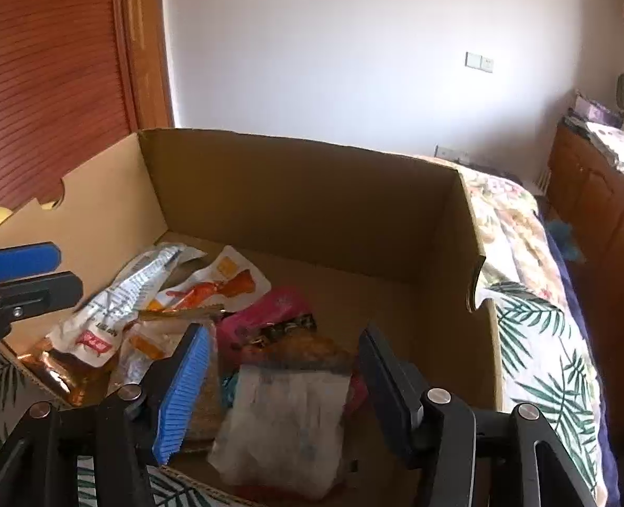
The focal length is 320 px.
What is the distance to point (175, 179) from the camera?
0.299 m

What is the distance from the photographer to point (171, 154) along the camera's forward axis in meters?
0.283

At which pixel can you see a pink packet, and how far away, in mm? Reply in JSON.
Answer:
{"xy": [266, 319], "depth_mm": 227}

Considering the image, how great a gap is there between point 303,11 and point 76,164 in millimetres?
1443

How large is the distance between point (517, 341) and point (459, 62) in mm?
1744

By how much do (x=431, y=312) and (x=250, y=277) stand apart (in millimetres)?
146

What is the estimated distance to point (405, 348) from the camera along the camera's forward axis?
23.9 cm

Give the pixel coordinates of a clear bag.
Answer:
[287,424]

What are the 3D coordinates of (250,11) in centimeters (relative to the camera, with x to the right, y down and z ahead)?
(-33.0, -142.2, 148.1)

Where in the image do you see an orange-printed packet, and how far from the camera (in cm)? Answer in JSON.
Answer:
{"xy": [214, 288], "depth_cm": 26.3}

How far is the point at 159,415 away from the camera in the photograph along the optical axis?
6.7 cm

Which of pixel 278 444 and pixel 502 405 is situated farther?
pixel 278 444

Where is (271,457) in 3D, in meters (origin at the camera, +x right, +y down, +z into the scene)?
(-0.020, 0.116, 0.155)

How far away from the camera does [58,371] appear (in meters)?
0.176

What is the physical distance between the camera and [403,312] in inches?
10.64

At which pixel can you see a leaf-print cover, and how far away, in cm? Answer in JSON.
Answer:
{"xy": [549, 361], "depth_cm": 22.6}

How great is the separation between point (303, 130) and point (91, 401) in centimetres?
196.3

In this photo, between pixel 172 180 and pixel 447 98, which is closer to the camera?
pixel 172 180

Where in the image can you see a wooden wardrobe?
[20, 57]

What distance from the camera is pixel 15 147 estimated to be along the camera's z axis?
553 millimetres

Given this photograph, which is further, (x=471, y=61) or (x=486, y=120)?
(x=486, y=120)

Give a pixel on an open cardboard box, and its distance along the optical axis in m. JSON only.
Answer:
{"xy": [303, 194], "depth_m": 0.271}

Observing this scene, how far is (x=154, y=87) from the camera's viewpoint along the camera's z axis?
5.544ft
